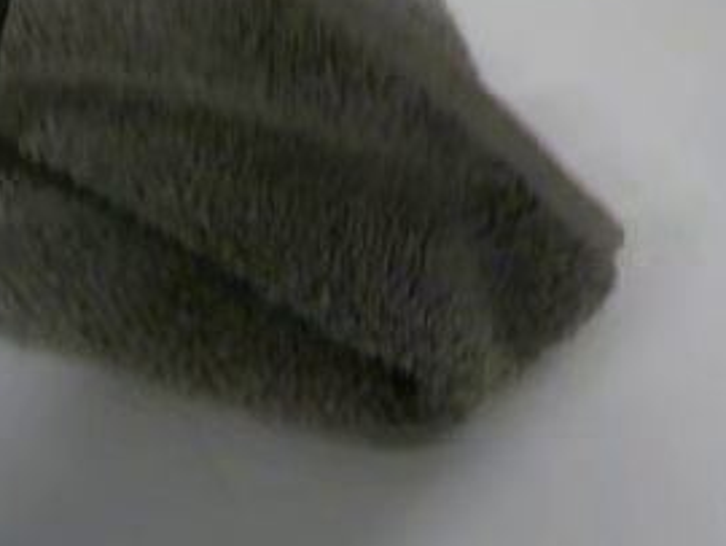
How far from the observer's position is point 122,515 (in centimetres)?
29.0

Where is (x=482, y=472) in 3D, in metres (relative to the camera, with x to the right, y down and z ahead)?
(0.037, 0.061, 0.331)

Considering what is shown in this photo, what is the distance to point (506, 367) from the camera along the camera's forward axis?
344 mm

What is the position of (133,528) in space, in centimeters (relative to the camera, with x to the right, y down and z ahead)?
(-6.0, 6.7, 28.9)

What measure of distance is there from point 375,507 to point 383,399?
3.2cm

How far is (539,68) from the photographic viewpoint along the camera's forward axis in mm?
411

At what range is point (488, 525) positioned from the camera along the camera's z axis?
32.4 cm

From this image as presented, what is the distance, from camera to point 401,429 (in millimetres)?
326

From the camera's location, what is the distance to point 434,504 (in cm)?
32.1

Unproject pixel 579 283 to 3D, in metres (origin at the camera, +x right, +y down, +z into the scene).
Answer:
(0.074, 0.004, 0.357)

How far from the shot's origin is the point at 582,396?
35.8 cm

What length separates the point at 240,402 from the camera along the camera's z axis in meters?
0.310

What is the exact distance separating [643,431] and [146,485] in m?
0.167

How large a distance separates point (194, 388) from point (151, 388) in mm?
12

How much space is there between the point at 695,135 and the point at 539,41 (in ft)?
0.253

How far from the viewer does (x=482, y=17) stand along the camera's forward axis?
1.343 ft

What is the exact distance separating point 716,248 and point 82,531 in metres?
0.256
